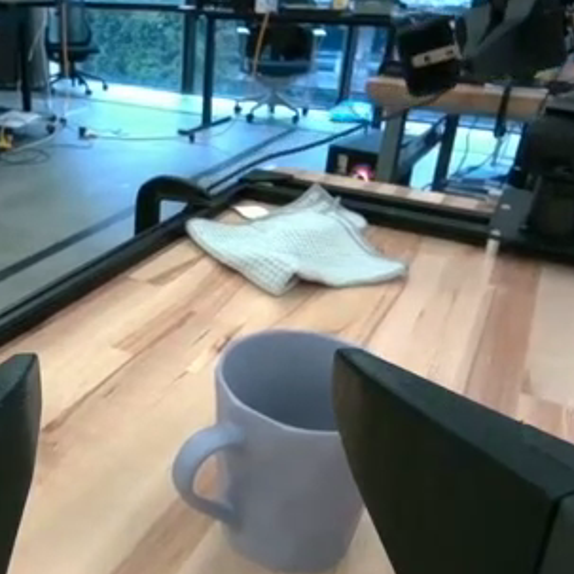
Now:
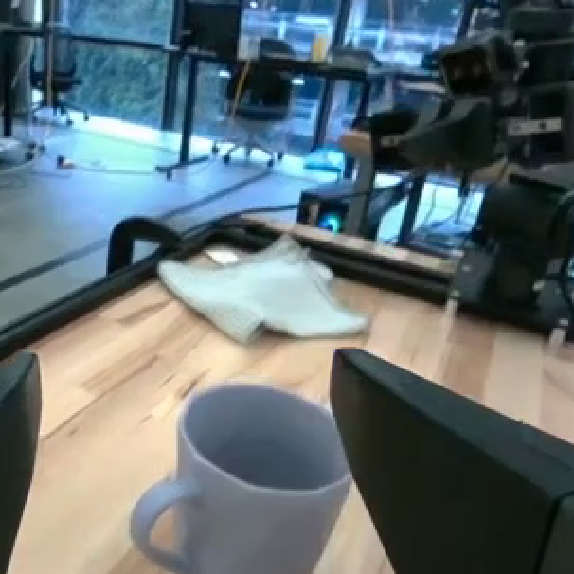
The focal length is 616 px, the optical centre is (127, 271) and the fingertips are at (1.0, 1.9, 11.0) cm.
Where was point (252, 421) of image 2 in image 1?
[293, 365]
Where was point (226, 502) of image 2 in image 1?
[269, 447]
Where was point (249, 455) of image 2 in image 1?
[290, 398]
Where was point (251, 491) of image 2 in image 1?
[294, 434]
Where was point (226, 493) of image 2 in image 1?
[269, 437]
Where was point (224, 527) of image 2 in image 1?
[267, 473]
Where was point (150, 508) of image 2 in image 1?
[192, 457]
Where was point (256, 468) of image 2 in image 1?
[298, 410]
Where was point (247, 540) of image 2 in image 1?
[290, 485]
